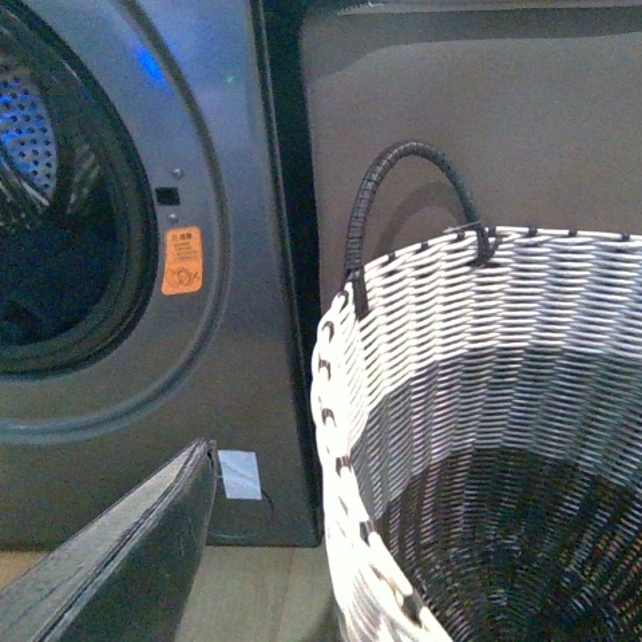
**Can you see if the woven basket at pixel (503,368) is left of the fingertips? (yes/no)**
No.

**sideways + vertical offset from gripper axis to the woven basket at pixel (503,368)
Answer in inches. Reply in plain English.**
In the gripper frame, pointing the fingers straight at the woven basket at pixel (503,368) calls for a shift of 3.5 in to the right and 6.5 in down.

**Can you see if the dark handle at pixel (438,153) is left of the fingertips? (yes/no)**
No.

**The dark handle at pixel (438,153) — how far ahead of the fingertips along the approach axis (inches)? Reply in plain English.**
Projected onto the approach axis, the distance from the fingertips to the dark handle at pixel (438,153) comes to 9.5 in.

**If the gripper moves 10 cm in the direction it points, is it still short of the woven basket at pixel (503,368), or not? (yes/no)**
Yes.

